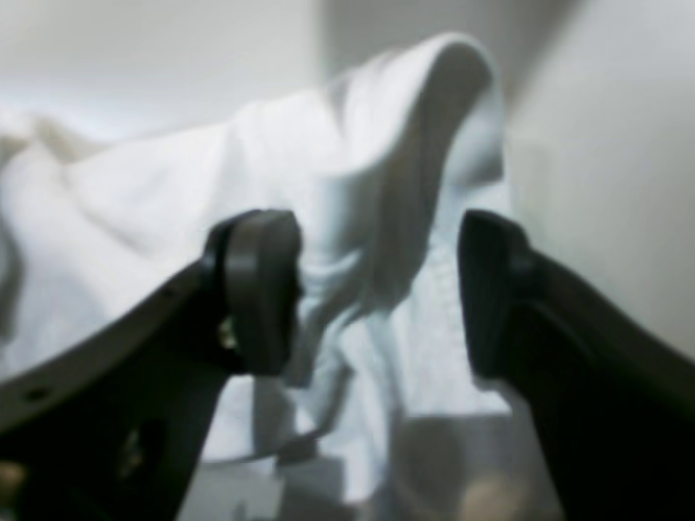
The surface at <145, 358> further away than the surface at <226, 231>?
Nope.
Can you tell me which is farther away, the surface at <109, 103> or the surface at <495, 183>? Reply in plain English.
It's the surface at <109, 103>.
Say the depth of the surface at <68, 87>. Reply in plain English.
I'd estimate 24.3 cm.
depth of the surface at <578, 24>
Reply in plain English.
It's roughly 9.7 cm from the lens.
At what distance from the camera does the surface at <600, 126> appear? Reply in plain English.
It's about 9.7 cm away.
